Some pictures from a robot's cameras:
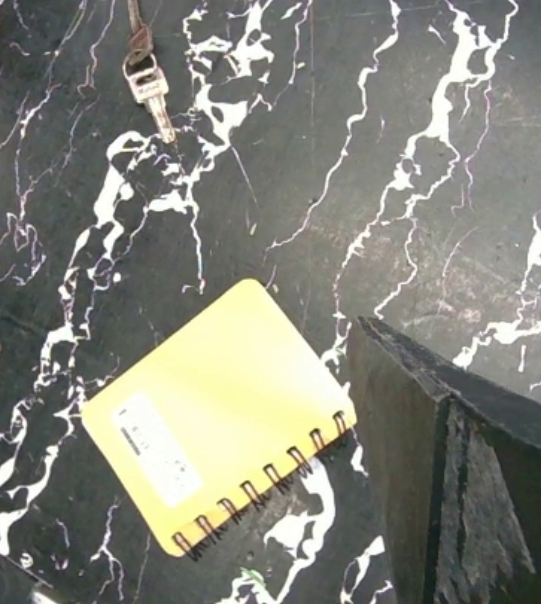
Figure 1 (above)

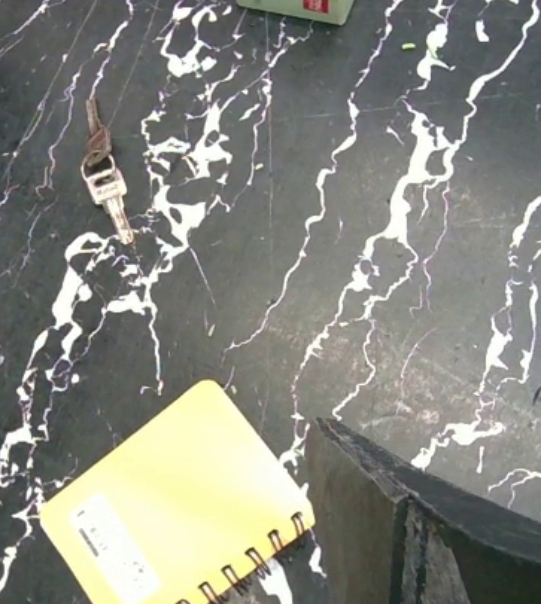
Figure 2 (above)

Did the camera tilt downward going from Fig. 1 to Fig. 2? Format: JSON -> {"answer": "no"}
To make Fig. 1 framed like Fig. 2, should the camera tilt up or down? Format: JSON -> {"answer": "up"}
